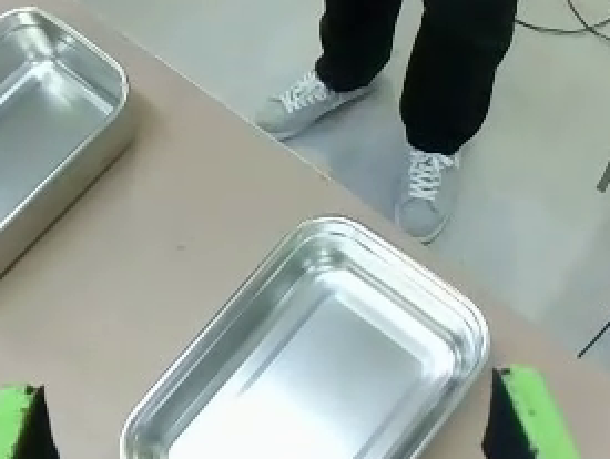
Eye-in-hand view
Q1. depth of the spot at (x=143, y=384)
Report lengths in metres. Digits only.
A1. 0.47

Q2. Next, the distance between the spot at (x=143, y=384) and the spot at (x=189, y=36). Report lengths in metres. Digits only.
A2. 1.34

Q3. Which is closer: the spot at (x=358, y=138), the spot at (x=180, y=287)?
A3. spot at (x=180, y=287)

